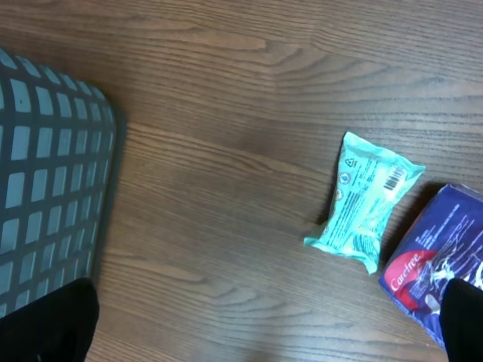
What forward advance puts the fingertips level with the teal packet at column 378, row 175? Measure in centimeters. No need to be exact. Approximately 23cm
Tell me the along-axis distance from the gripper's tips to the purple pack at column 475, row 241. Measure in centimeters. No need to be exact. Approximately 15cm
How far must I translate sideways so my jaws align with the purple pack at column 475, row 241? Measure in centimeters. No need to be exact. 18cm right
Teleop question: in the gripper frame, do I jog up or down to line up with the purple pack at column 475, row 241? Down
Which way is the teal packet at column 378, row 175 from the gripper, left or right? Right
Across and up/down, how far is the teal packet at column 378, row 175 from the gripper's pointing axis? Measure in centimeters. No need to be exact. 12cm right, 7cm down
